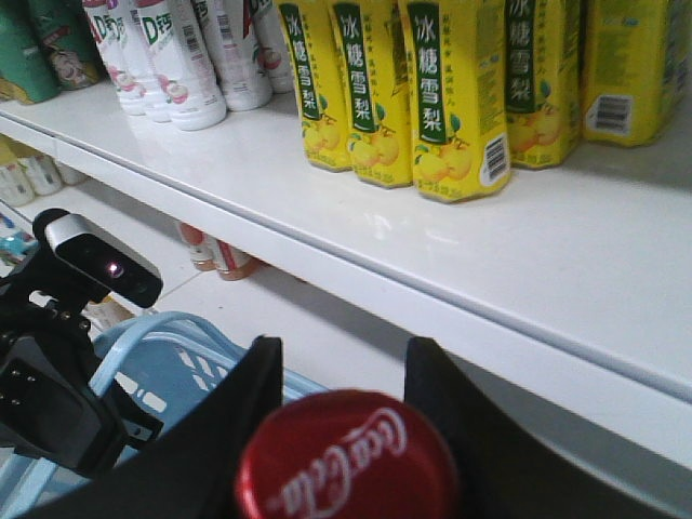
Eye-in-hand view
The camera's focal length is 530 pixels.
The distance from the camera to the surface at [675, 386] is 227 mm.
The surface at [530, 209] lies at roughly 350 mm from the camera.
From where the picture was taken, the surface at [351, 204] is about 394 mm away.
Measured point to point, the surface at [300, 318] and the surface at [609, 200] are 514 mm apart.
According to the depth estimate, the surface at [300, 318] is 781 mm from the camera.
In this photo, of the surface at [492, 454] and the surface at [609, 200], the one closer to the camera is the surface at [492, 454].
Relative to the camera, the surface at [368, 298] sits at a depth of 338 mm.
